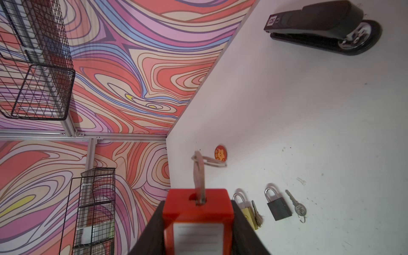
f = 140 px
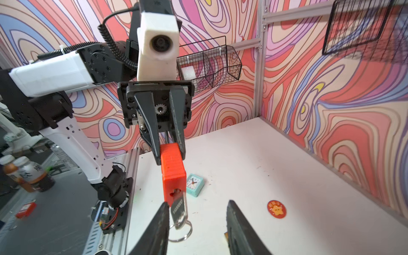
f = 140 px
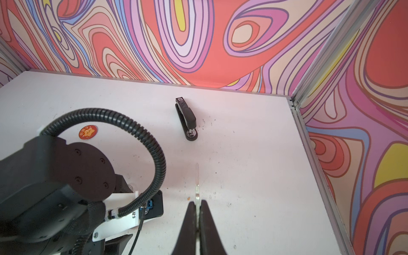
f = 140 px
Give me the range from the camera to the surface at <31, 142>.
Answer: It's 10.6 cm away.
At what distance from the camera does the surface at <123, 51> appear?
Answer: Looks like 55.1 cm.
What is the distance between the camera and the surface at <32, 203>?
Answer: 10.0 cm.
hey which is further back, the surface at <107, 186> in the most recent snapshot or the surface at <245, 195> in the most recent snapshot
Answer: The surface at <245, 195> in the most recent snapshot is farther.
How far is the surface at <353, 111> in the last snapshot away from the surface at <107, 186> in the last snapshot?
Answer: Approximately 53.2 cm.
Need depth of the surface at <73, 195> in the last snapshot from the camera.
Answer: About 10.8 cm from the camera.
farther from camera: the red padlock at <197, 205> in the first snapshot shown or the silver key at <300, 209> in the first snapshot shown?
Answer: The silver key is further away.
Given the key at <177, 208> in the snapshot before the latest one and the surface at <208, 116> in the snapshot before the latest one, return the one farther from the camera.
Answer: The more distant is the surface at <208, 116> in the snapshot before the latest one.
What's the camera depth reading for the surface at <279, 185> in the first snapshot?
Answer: About 26.5 cm from the camera.
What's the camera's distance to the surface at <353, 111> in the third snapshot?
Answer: Around 35.3 cm.
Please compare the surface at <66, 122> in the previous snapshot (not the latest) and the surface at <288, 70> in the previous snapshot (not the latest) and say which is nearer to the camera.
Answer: I'd say the surface at <66, 122> in the previous snapshot (not the latest).
